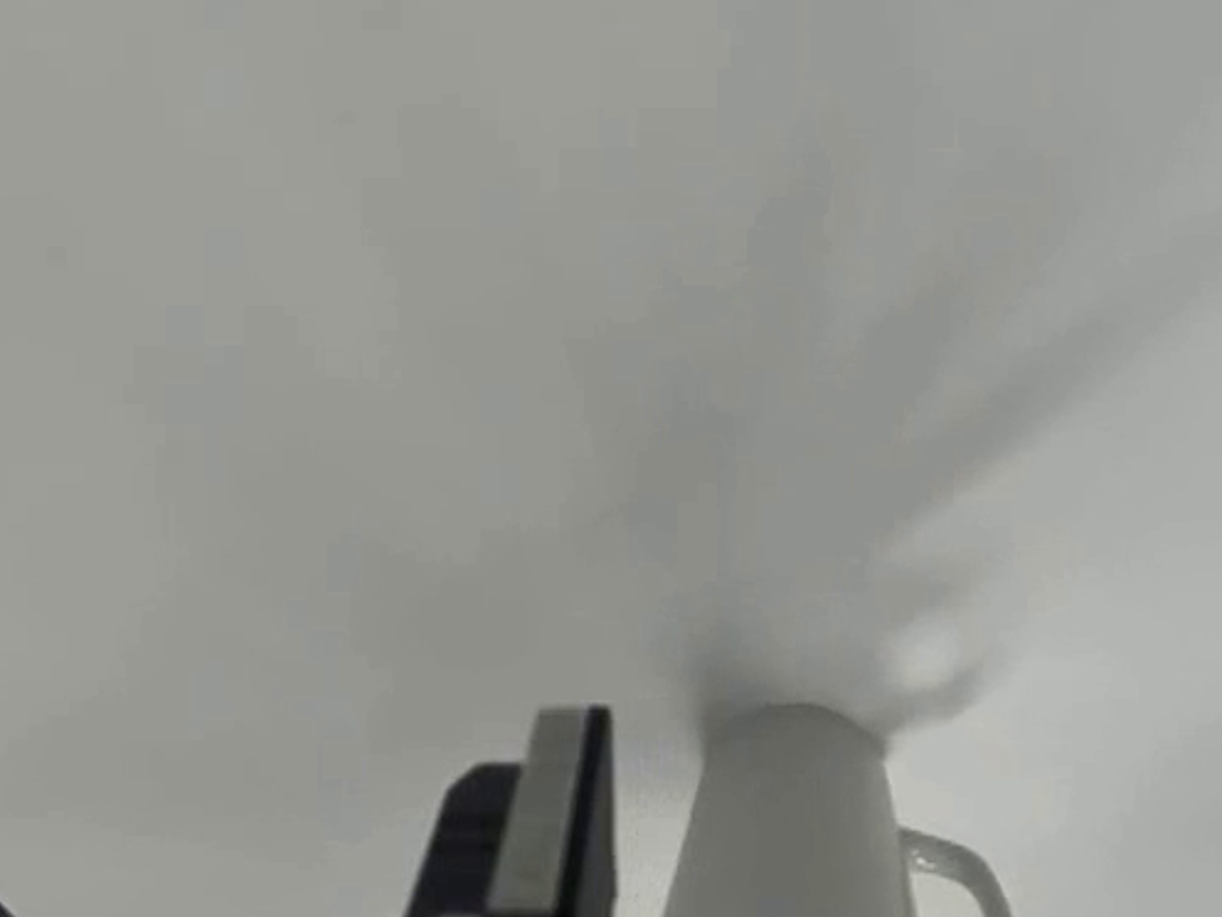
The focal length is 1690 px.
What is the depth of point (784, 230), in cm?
46.0
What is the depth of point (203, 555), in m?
0.54
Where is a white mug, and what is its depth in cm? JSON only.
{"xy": [806, 861], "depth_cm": 49.8}
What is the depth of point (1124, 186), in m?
0.45
